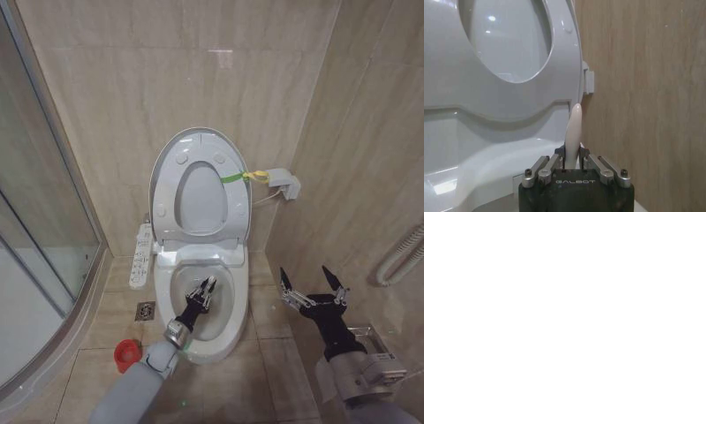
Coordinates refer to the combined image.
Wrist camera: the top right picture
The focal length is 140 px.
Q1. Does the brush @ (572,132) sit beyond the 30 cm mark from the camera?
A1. no

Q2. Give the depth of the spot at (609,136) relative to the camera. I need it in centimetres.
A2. 68 cm

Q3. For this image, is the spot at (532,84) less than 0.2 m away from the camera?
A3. no

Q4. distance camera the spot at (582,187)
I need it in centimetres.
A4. 12 cm

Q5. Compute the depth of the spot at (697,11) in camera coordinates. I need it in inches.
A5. 17 in

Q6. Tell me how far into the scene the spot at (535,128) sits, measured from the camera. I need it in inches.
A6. 14 in

